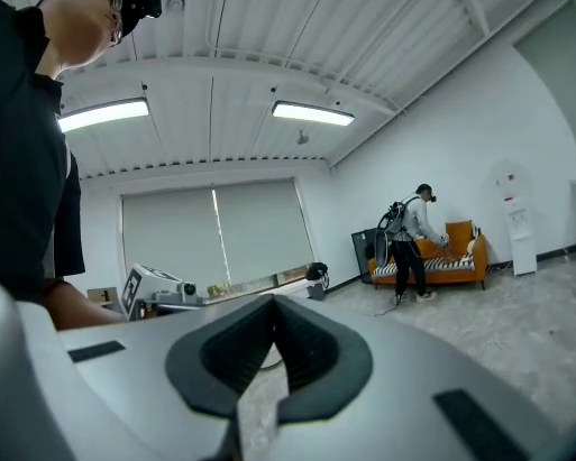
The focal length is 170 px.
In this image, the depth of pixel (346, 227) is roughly 3.86 metres.
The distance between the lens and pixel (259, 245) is 3.15 metres.
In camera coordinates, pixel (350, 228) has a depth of 3.86 metres.
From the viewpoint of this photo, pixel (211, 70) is 1.03 metres away.
